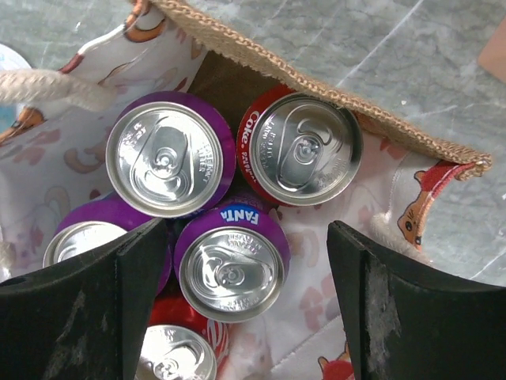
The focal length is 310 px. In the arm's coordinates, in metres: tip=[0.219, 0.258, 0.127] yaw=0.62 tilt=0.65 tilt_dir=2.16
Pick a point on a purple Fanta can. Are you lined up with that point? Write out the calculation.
Purple Fanta can: at (106, 218)
Where the gripper would land, going straight down: (252, 214)
Error right in the image ≈ -0.074 m
Error up in the image ≈ 0.000 m
Image right, in the arm's axes = (cos(yaw), sin(yaw)) = (cos(0.62), sin(0.62)) = (0.814, 0.581)
Image up, in the arm's axes = (-sin(yaw), cos(yaw)) = (-0.581, 0.814)
Move = error right × image right + error up × image up = -0.074 × (0.814, 0.581) + 0.000 × (-0.581, 0.814) = (-0.060, -0.043) m
Goal = tip + move = (0.219, 0.258) + (-0.060, -0.043) = (0.159, 0.215) m
Length of the move = √((-0.060)² + (-0.043)²) = 0.074 m
Lined up (within 0.02 m)? 0.074 ≥ 0.02, so no
